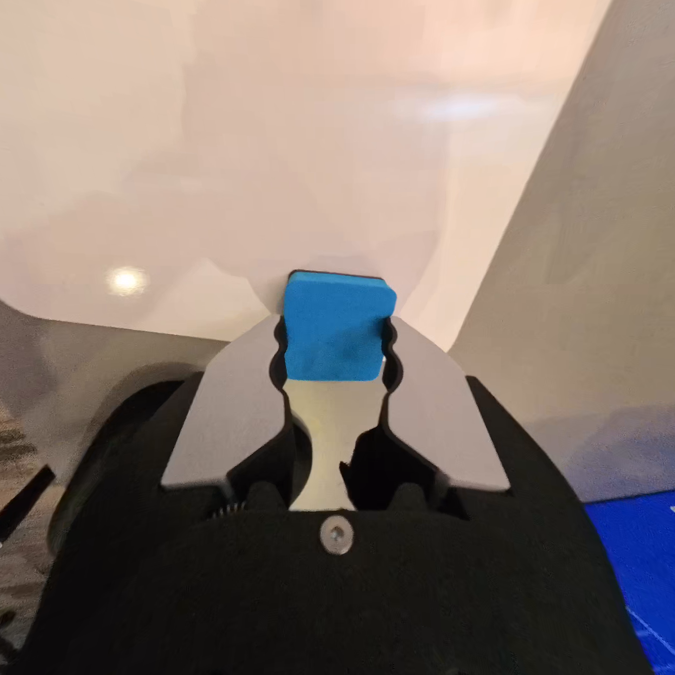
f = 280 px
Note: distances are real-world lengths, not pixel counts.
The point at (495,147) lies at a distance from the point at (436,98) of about 3.4 centimeters.
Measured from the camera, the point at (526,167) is 13.1 centimeters away.
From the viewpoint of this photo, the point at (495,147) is 12.5 centimeters away.
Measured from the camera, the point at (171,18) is 9.4 centimeters away.
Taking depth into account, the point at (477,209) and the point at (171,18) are 13.7 centimeters apart.
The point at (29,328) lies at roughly 13.4 centimeters from the camera.
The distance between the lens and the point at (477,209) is 13.6 centimeters.
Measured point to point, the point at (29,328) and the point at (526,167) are 24.4 centimeters apart.
